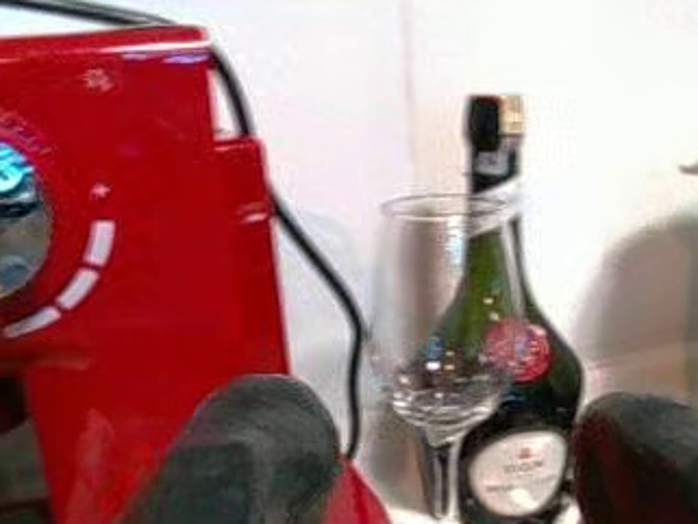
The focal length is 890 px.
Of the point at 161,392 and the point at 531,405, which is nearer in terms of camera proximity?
the point at 161,392

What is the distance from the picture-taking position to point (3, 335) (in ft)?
0.889

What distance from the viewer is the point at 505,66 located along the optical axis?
0.559m

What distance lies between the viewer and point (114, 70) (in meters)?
0.267

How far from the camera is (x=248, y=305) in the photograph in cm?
33.4

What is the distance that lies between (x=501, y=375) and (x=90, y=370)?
0.232m

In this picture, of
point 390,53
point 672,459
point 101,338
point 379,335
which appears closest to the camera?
point 672,459

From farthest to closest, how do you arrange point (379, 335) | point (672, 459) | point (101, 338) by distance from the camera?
point (379, 335) → point (101, 338) → point (672, 459)

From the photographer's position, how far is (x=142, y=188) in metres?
0.276

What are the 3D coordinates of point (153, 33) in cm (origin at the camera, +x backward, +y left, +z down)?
(-27.5, 5.9, -6.8)

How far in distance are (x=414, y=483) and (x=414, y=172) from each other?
0.188 m

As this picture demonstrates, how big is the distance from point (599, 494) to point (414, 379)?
0.339m

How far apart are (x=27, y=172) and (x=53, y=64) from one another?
32mm

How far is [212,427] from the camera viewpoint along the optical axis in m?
0.087

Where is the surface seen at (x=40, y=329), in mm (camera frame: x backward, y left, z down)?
(-274, 95, 21)

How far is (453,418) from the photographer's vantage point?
0.432m

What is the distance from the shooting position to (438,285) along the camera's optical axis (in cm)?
44.6

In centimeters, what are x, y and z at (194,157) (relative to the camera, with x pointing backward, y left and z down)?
(-28.0, 4.8, -3.2)

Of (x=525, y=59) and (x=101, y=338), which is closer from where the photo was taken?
(x=101, y=338)

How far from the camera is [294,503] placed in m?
0.082

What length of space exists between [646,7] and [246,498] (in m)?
0.587

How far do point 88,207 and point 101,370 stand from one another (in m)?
0.053

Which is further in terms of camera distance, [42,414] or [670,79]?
[670,79]
